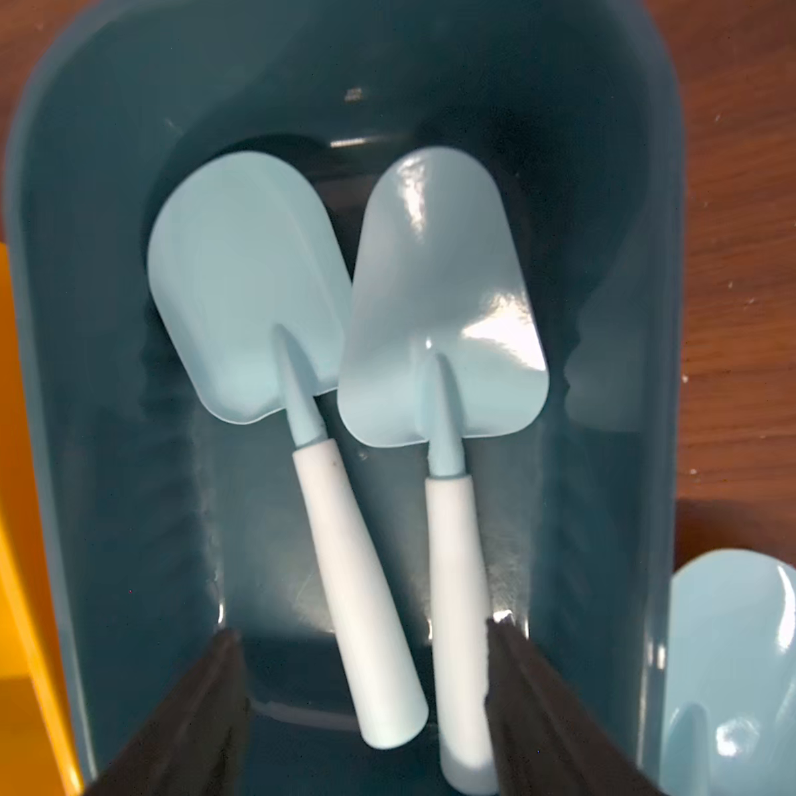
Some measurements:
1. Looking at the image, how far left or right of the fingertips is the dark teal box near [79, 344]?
Should be 0.086 m left.
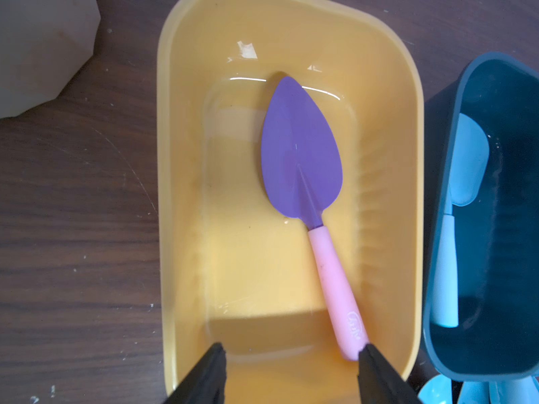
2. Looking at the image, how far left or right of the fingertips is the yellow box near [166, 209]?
Should be 0.062 m left.
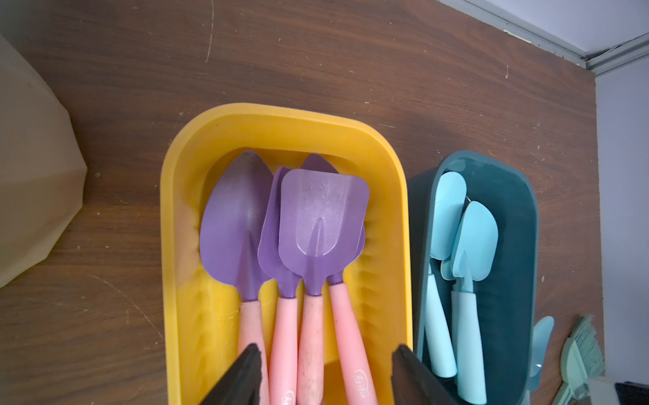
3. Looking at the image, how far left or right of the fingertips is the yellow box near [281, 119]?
Should be 0.027 m left.
